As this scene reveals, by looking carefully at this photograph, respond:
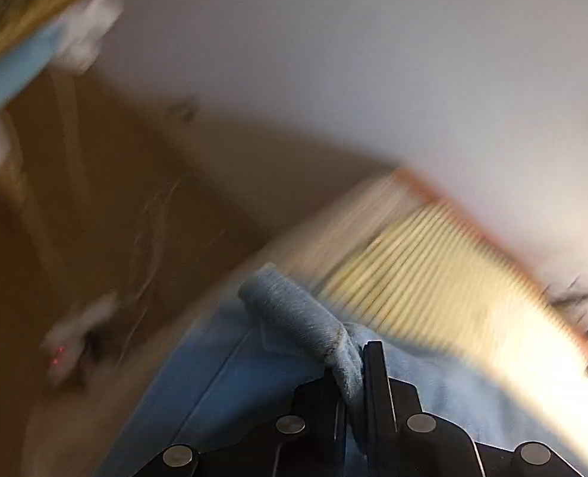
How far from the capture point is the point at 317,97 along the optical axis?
648mm

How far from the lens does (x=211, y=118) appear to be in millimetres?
796

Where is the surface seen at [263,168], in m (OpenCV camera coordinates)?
(-0.069, -0.150, 0.783)

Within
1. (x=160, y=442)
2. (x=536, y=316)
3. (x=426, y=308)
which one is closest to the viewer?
(x=160, y=442)

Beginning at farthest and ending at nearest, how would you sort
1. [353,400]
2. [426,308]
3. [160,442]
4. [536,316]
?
[536,316] → [426,308] → [160,442] → [353,400]

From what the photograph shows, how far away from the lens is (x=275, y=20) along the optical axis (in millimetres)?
619

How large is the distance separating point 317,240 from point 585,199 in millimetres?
472

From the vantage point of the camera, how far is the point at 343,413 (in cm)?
8.7

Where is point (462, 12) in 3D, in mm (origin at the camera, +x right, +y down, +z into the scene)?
(243, -360, 451)

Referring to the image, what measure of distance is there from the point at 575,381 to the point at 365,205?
414 mm

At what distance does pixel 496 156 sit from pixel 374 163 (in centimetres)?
21.8

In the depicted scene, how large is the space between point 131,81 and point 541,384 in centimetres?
112.3

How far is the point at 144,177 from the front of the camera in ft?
2.621

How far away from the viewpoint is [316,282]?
308mm

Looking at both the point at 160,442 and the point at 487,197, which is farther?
the point at 487,197

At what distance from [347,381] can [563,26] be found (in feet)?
1.936

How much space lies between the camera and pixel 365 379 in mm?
97

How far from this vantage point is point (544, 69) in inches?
16.54

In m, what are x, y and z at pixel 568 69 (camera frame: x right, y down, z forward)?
(0.398, -0.268, 0.399)

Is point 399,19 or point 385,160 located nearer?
point 399,19

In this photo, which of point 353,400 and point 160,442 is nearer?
point 353,400

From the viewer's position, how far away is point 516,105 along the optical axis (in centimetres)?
47.3

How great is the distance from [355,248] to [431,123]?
0.324m
